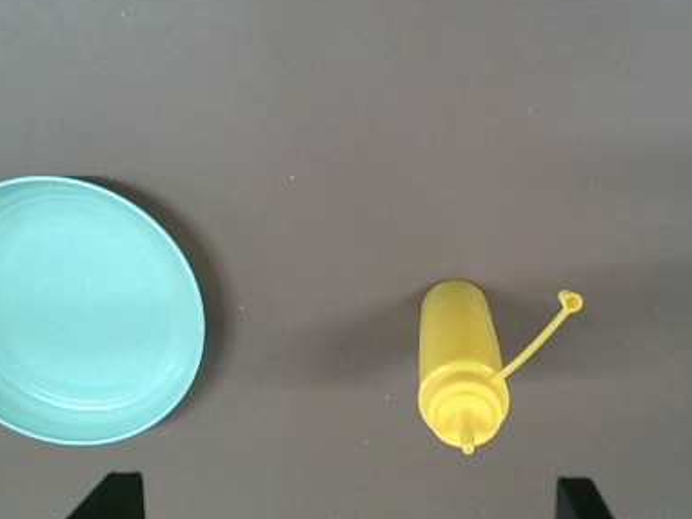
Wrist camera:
The lateral offset of the yellow squeeze bottle from the gripper fingertips is 0.044 m to the right.
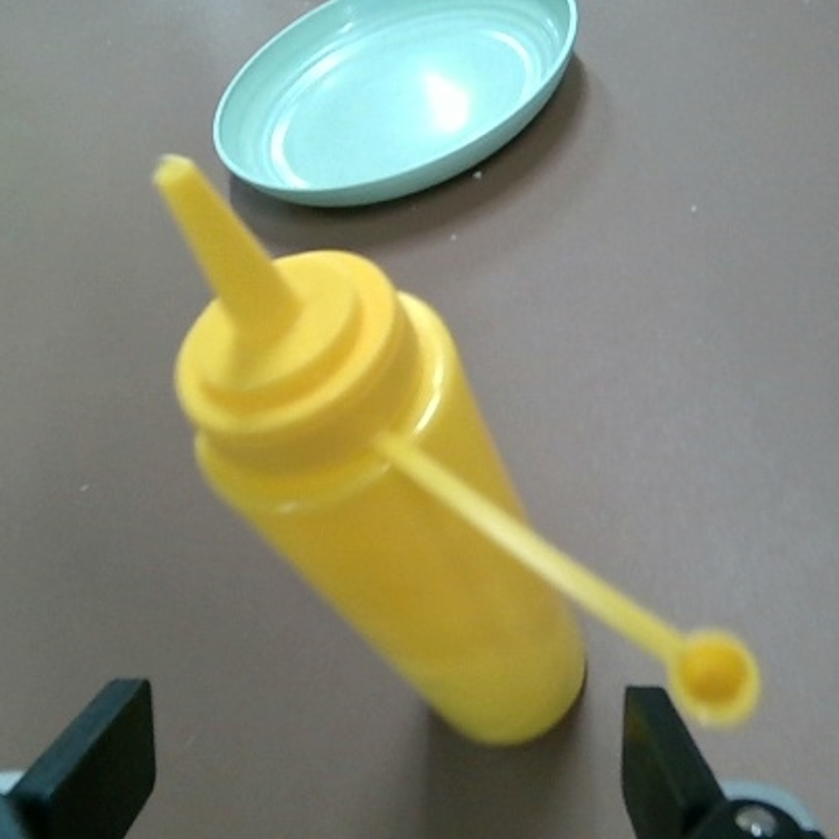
The lateral offset of the bottle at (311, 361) from the gripper fingertips is 0.009 m to the left.
